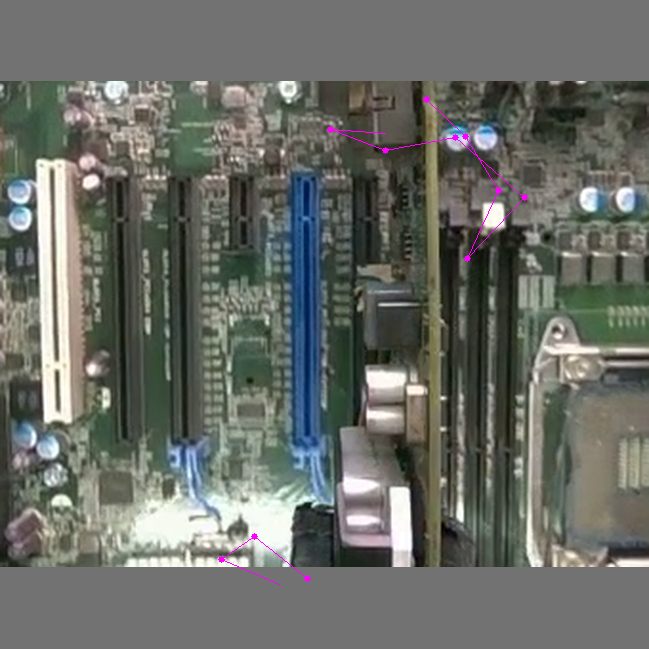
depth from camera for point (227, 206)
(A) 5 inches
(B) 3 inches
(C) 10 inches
(C) 10 inches
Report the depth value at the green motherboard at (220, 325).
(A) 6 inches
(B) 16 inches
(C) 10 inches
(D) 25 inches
(C) 10 inches
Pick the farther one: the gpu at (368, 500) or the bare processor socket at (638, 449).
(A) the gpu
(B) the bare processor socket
(B) the bare processor socket
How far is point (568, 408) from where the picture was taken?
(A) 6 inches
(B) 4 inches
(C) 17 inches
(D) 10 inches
(D) 10 inches
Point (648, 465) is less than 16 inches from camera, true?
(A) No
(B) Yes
(B) Yes
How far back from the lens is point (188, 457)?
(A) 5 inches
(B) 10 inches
(B) 10 inches
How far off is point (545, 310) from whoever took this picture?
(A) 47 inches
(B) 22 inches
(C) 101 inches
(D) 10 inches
(D) 10 inches
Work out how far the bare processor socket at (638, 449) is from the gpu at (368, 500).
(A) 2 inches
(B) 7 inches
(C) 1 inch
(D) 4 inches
(B) 7 inches
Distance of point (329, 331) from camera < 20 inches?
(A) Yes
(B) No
(A) Yes
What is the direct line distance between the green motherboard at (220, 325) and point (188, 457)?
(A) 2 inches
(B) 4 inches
(A) 2 inches
